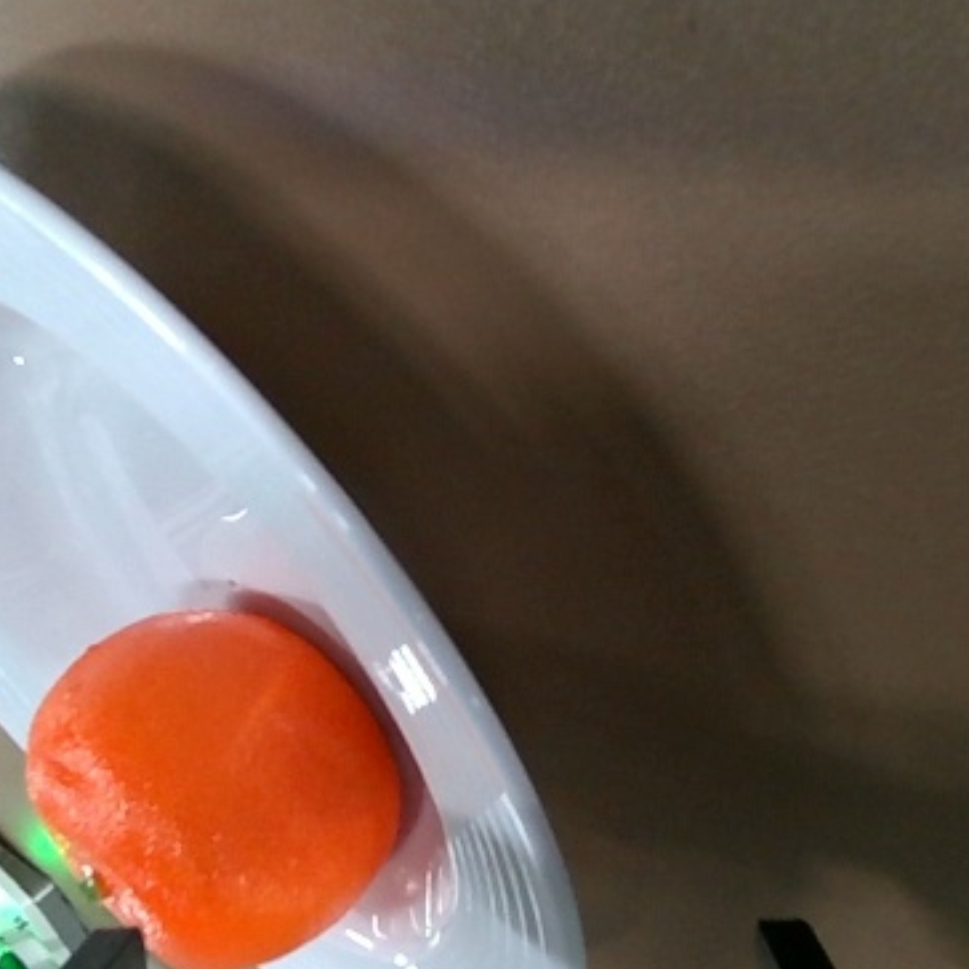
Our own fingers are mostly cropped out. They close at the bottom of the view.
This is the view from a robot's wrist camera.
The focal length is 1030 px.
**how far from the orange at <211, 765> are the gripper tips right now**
5.1 cm

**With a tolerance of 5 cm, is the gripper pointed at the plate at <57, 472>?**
No

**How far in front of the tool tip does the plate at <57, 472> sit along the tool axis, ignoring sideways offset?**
6.5 cm

